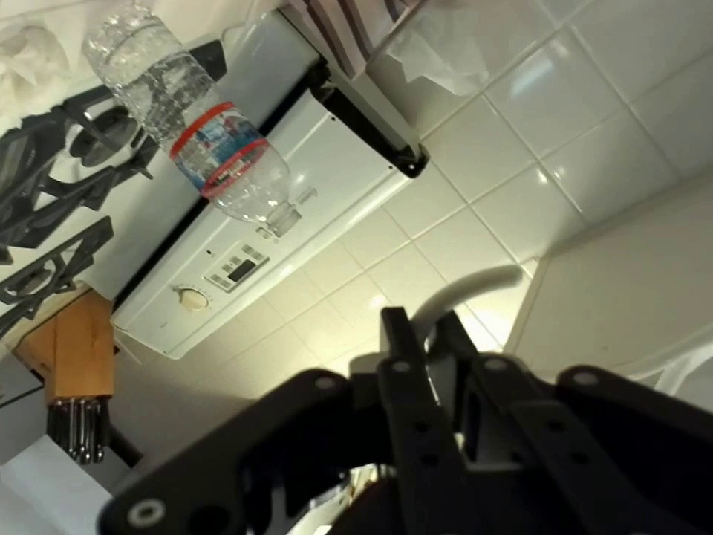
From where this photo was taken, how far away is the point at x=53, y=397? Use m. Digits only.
1.089
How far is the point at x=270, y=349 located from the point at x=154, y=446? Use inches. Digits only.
29.6
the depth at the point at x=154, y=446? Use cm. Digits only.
160.3
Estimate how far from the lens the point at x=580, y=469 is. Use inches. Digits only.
3.4
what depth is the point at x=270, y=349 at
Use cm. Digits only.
111.1
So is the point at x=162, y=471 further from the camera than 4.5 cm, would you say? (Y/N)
Y
